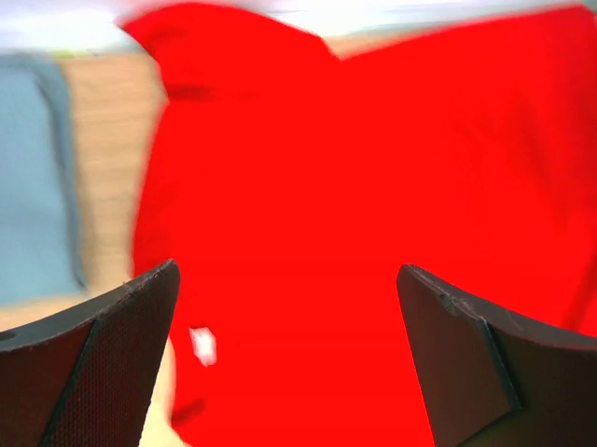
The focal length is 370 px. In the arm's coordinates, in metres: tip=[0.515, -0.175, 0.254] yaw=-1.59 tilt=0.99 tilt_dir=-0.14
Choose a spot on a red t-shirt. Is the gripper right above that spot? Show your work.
Red t-shirt: pixel (310, 172)
Going straight down, the gripper lands at: (254, 265)
Offset right in the image: about 0.058 m
Offset up in the image: about 0.098 m
Image right, in the arm's axes = (cos(yaw), sin(yaw)) = (cos(-1.59), sin(-1.59)) = (-0.019, -1.000)
Image up, in the arm's axes = (-sin(yaw), cos(yaw)) = (1.000, -0.019)
Move = offset right * image right + offset up * image up = 0.058 * (-0.019, -1.000) + 0.098 * (1.000, -0.019) = (0.097, -0.060) m
Target = tip + move = (0.515, -0.175) + (0.097, -0.060) = (0.612, -0.235) m
Length of the move = sqrt(0.097^2 + (-0.060)^2) = 0.114 m
Lined up (within 0.02 m)? 0.114 >= 0.02, so no
